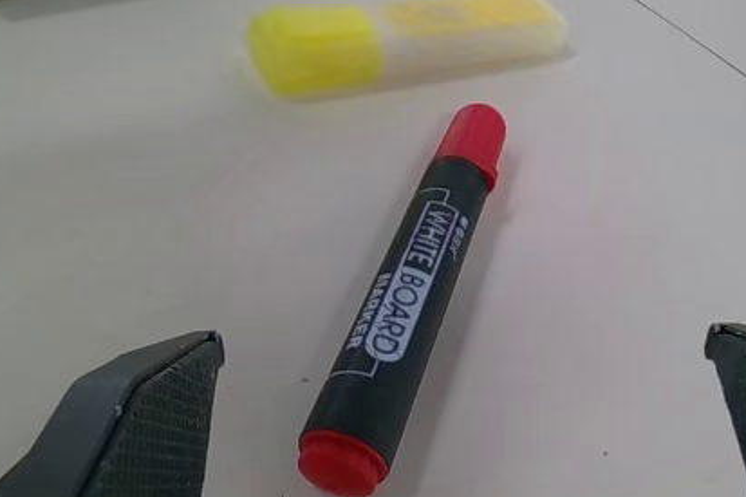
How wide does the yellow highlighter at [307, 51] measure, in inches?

0.9

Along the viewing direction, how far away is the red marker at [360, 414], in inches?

4.9

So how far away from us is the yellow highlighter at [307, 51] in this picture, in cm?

19.7

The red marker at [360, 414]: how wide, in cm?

1.7

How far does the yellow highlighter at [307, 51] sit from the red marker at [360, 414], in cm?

11.7

